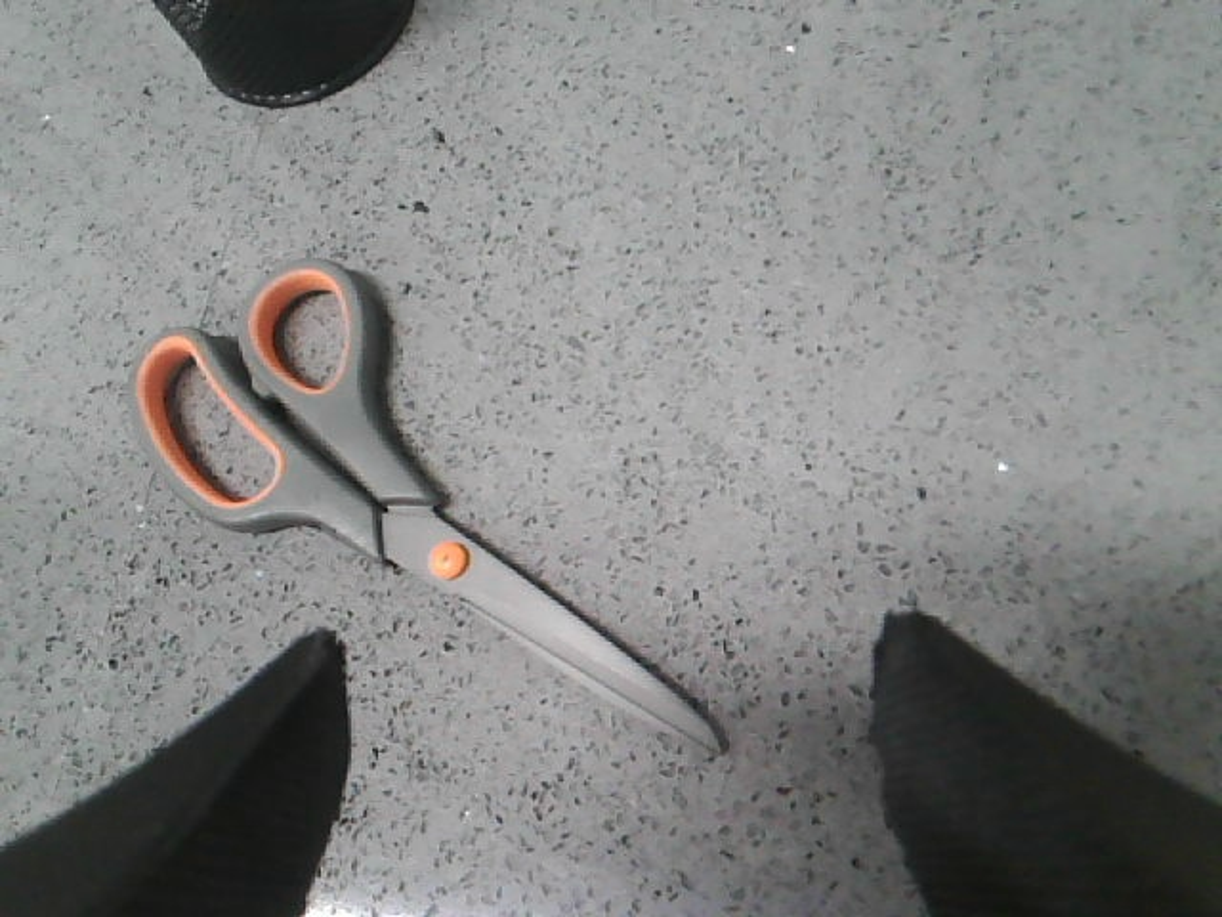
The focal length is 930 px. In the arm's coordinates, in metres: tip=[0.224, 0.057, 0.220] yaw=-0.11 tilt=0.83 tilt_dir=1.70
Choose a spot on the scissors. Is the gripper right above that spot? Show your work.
Scissors: pixel (346, 478)
Spot straight below the gripper: (748, 772)
Error right in the picture: about -0.099 m
Error up in the picture: about 0.080 m
Picture right, in the arm's axes = (cos(yaw), sin(yaw)) = (cos(-0.11), sin(-0.11)) = (0.994, -0.110)
Picture up, in the arm's axes = (-sin(yaw), cos(yaw)) = (0.110, 0.994)
Move = error right * picture right + error up * picture up = -0.099 * (0.994, -0.110) + 0.080 * (0.110, 0.994) = (-0.090, 0.090) m
New position = tip + move = (0.224, 0.057) + (-0.090, 0.090) = (0.134, 0.147) m
Length of the move = sqrt((-0.090)^2 + 0.090^2) = 0.127 m
Lined up (within 0.02 m)? 0.127 >= 0.02, so no
